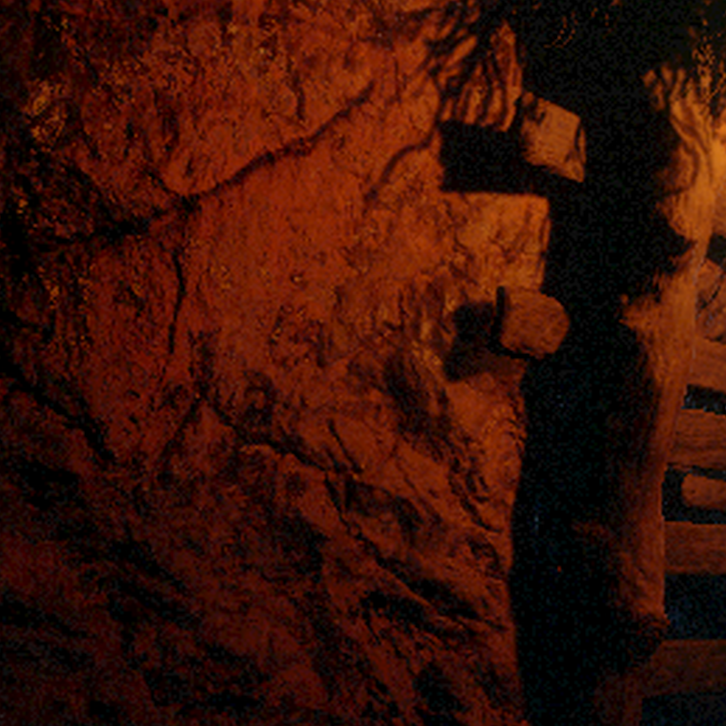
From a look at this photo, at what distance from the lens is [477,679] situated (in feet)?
11.3

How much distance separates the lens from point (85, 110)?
8.54 feet

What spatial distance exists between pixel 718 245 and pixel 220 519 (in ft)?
9.15

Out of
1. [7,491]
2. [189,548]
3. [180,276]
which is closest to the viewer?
[7,491]

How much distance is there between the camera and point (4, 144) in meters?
2.45

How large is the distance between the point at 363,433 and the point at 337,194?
34.9 inches

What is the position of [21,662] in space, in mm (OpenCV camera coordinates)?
(-1089, 957, 2667)

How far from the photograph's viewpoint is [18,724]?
2616 mm

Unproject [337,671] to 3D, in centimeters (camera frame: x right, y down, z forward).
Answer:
(-11, 118, 340)

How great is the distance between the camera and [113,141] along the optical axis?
105 inches

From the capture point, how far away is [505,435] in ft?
11.8

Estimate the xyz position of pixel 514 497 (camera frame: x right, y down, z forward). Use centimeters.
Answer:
(55, 53, 362)

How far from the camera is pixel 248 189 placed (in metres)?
3.05

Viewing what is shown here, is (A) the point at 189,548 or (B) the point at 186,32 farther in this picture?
(A) the point at 189,548

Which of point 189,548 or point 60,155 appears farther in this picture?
point 189,548

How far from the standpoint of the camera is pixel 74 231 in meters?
2.56

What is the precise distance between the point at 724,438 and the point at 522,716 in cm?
169

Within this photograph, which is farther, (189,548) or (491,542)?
(491,542)

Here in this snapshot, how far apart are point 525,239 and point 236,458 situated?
4.72 feet

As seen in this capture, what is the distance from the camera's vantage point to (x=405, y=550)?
3.48m

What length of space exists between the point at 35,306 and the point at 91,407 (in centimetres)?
34

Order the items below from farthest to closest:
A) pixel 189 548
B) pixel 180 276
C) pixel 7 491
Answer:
pixel 189 548, pixel 180 276, pixel 7 491

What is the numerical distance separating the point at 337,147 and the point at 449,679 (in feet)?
6.68
